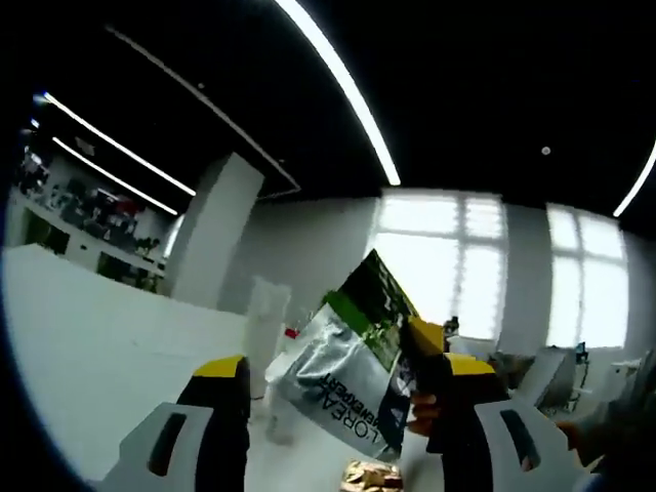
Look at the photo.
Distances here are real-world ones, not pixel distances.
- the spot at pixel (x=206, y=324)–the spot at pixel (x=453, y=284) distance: 2.27m
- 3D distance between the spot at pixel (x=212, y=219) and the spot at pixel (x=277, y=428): 2.77m
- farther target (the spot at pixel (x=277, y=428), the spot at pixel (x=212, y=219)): The spot at pixel (x=212, y=219)
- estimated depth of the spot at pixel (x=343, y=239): 2.80m
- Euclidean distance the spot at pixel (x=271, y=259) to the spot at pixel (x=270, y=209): 1.02m
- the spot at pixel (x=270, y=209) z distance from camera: 3.65m
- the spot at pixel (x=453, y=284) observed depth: 2.12m
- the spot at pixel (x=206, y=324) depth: 0.61m
